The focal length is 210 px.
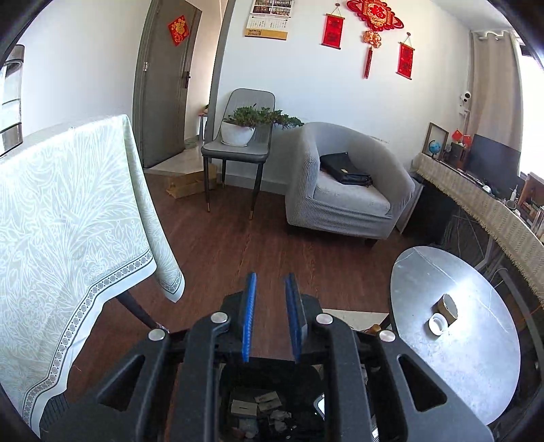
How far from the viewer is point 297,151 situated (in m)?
1.072

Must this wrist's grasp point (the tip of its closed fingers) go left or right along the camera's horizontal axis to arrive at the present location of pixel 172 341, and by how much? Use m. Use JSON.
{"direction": "left", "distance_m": 0.041}

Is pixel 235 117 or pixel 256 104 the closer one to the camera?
pixel 235 117

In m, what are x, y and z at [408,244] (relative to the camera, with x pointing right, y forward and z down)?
(1.131, 1.436, 0.158)

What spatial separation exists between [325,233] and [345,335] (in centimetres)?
134.3

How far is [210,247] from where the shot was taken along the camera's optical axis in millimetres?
1087

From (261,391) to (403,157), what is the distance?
73.42 inches

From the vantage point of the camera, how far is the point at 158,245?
0.375 m

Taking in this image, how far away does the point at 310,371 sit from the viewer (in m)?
0.390

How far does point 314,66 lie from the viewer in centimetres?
117.6

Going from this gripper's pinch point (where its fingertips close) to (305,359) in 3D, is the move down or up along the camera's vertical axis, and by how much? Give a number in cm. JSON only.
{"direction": "down", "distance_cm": 1.7}

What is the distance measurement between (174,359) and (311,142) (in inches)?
44.15

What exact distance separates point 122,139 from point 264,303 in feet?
2.588

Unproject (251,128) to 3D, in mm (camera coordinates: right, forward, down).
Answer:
(-112, 1147, -577)

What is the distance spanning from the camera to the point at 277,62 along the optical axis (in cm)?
118.9

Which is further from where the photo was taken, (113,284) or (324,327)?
(113,284)

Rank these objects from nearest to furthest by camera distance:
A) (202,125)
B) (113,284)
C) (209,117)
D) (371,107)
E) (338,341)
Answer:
(338,341), (113,284), (371,107), (209,117), (202,125)

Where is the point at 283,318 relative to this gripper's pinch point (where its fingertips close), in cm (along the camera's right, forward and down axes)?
(5.2, 66.3, 34.4)

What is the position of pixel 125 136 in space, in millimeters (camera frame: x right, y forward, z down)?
(-225, 245, -138)

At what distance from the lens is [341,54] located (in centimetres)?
109.0

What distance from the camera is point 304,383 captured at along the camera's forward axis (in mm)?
413

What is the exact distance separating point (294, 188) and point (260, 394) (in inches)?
37.92

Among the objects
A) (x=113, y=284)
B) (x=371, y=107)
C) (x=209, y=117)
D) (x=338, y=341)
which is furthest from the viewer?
(x=209, y=117)

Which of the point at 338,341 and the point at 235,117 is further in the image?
the point at 235,117

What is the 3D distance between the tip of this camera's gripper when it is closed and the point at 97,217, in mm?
269

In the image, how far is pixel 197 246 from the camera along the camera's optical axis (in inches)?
42.34

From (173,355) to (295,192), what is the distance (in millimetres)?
1065
